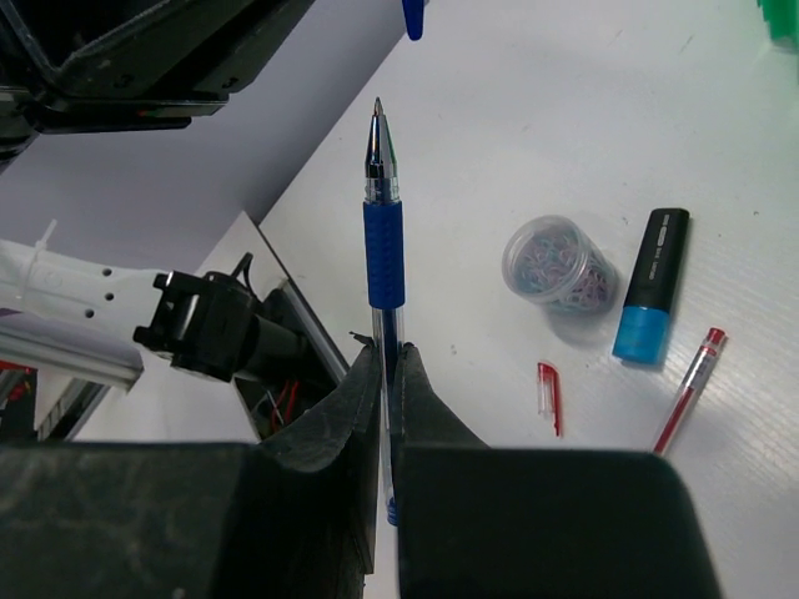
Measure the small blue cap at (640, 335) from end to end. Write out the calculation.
True size ≈ 3.3 cm
Endpoints: (636, 361), (646, 308)
Size in pixels = √((646 − 636)² + (361 − 308)²) = 54 px
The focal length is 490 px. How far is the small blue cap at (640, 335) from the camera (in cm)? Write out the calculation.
Distance from the camera = focal length × true size / size in pixels = 490 × 3.3 / 54 = 29.9 cm
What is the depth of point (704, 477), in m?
0.261
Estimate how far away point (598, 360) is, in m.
0.321
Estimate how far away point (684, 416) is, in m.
0.278
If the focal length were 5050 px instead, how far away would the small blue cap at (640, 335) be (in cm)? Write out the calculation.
Distance from the camera = focal length × true size / size in pixels = 5050 × 3.3 / 54 = 308.6 cm
